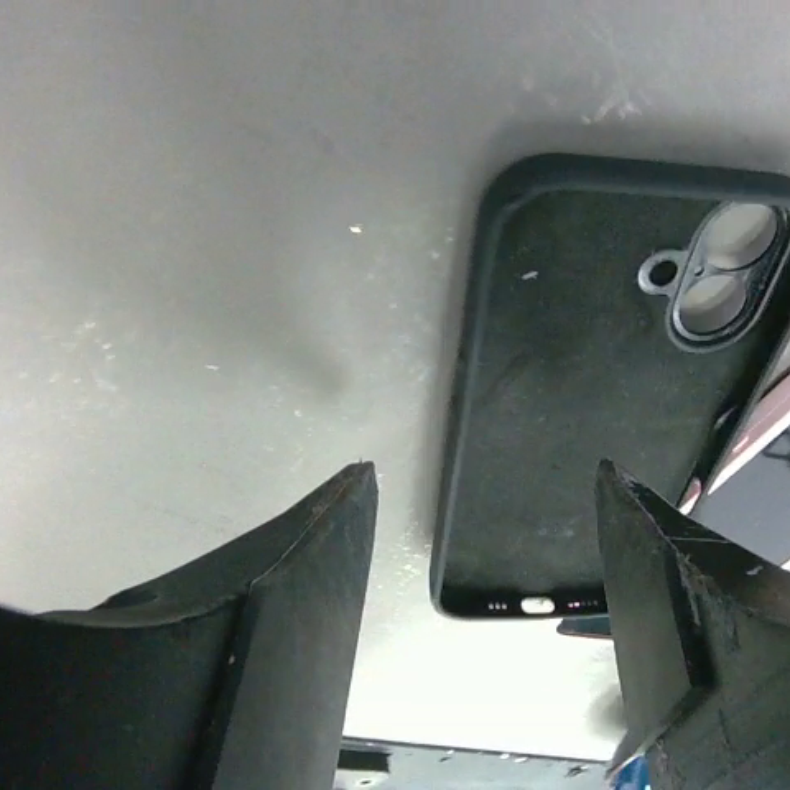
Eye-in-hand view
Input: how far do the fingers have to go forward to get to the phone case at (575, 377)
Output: 1.0 inches.
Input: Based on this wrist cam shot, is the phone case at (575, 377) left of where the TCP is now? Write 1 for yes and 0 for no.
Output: 0
